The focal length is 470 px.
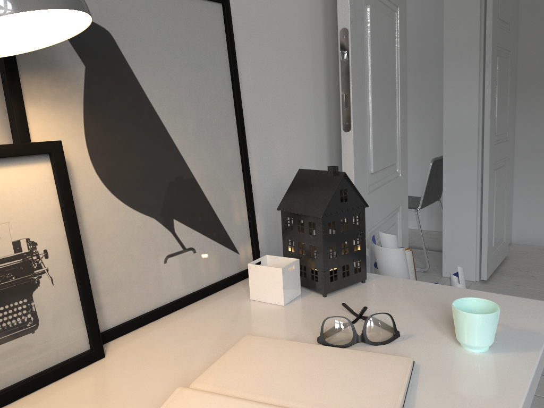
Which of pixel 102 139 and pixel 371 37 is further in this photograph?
pixel 371 37

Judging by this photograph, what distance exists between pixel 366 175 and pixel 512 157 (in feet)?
9.70

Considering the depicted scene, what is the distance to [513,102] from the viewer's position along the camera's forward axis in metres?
3.72

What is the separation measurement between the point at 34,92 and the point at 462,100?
278cm

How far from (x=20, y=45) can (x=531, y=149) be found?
3.98m

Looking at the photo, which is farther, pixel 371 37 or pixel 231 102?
pixel 371 37

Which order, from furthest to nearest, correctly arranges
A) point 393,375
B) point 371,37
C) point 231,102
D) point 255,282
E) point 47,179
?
point 371,37 > point 231,102 > point 255,282 > point 47,179 > point 393,375

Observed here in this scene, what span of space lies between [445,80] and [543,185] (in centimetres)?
146

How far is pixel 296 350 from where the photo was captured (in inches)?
27.0

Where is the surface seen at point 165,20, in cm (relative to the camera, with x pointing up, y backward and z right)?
(34, -88, -20)

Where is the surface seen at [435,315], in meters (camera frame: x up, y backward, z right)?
(-0.19, -0.81, 0.28)

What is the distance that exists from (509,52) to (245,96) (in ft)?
8.95

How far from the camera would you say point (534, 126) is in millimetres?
3728

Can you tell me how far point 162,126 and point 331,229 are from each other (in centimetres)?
37

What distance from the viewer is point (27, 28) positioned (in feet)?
1.94

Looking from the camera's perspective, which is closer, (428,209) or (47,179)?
(47,179)

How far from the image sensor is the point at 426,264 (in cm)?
350

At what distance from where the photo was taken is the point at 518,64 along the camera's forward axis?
3.72 metres

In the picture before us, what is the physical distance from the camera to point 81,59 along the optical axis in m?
0.75

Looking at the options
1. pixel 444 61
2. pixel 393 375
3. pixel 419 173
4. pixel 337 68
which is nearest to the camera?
pixel 393 375

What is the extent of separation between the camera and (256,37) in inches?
46.3

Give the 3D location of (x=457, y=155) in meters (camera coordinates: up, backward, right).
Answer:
(0.30, -3.03, 1.19)

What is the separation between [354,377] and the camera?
1.97ft
